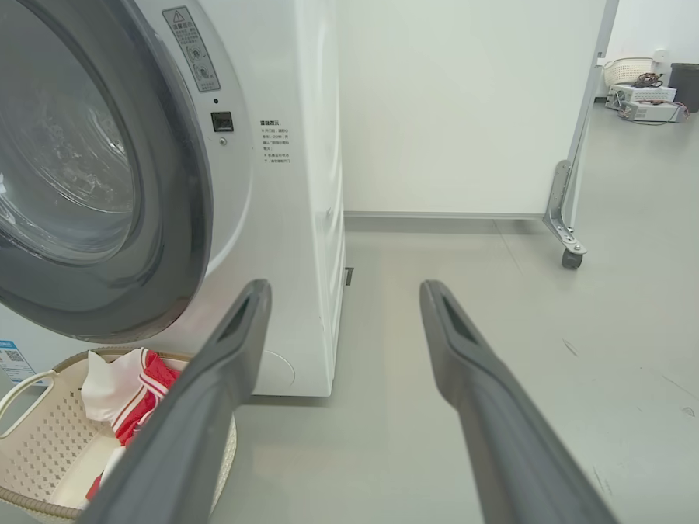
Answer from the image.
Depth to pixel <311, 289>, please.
Around 491 mm.
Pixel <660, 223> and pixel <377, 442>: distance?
Around 1156 mm.
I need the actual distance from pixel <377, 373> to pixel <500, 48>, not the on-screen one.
Around 758 mm.
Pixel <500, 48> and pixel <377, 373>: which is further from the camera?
Pixel <500, 48>.
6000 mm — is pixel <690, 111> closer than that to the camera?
Yes.
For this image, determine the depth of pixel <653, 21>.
Around 2640 mm.
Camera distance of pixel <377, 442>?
Around 565 mm.
